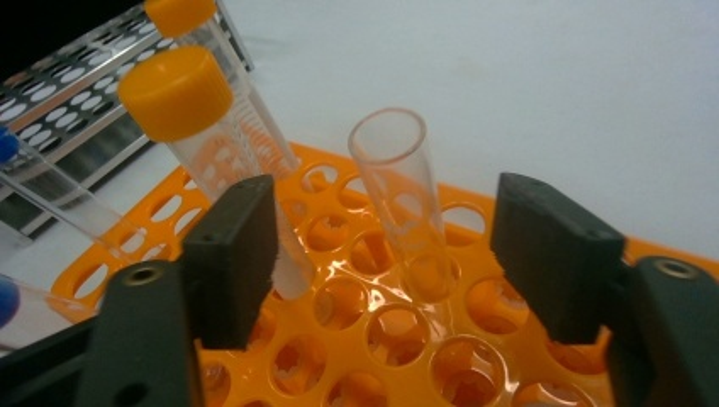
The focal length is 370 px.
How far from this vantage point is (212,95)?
0.075 metres

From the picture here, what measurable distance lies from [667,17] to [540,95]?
0.115 m

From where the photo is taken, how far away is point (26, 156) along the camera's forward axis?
120 mm

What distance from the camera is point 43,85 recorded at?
272 mm

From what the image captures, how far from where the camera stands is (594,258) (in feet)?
0.220

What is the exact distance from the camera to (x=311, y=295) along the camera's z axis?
128mm

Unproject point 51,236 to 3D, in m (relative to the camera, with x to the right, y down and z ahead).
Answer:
(-0.229, 0.025, 0.273)

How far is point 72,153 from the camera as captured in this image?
0.282 metres

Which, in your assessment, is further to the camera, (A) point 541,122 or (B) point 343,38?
(B) point 343,38

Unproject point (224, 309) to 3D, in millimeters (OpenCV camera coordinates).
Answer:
(-24, 19, 67)

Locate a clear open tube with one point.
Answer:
(404, 199)

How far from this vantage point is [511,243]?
9.0 cm

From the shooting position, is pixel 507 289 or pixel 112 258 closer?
pixel 507 289

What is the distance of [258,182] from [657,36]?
0.962ft

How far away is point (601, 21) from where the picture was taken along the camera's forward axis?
0.894 feet

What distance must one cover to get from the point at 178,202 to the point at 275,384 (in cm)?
12.5

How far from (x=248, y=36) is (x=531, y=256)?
435mm

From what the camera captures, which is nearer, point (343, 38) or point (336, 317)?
point (336, 317)
